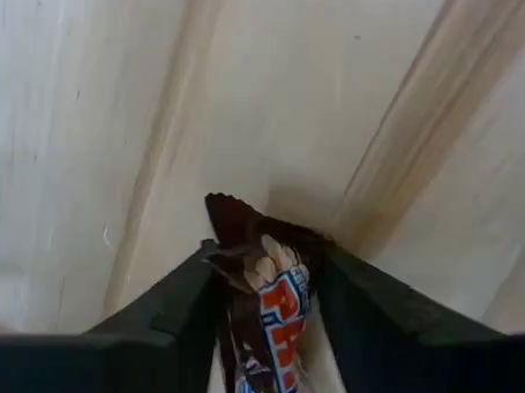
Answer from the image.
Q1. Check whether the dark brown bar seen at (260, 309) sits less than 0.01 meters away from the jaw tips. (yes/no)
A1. no

